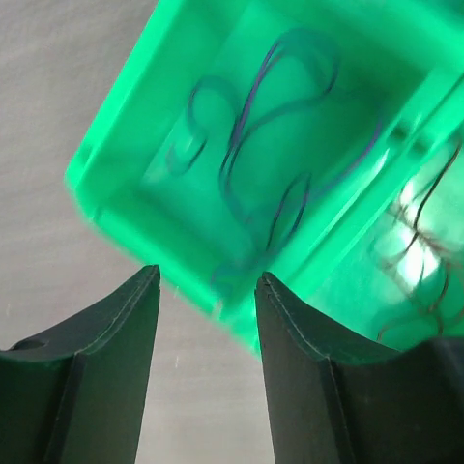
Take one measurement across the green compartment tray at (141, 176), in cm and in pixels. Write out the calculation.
Real size ≈ 13.1 cm
Opposite edges: (149, 23), (401, 189)
Size in pixels = √((401 - 149)² + (189 - 23)²) = 302 px
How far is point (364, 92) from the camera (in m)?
0.21
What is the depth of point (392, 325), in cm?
24.1
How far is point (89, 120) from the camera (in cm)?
26.3
